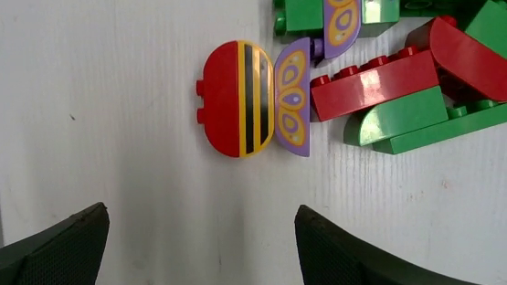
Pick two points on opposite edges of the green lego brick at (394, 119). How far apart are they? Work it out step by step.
True span ≈ 1.8 cm
Endpoints: (388, 101), (399, 134)
Span in pixels = √((399 - 388)² + (134 - 101)²) = 35 px
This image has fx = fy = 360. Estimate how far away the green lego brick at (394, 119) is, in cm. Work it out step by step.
Distance = focal length × true span / span in pixels = 360 × 1.8 / 35 = 18.5 cm
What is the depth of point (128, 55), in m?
0.230
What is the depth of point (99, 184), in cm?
24.3
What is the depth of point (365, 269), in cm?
8.4
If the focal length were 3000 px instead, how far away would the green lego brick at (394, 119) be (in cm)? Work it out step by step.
Distance = focal length × true span / span in pixels = 3000 × 1.8 / 35 = 154.3 cm
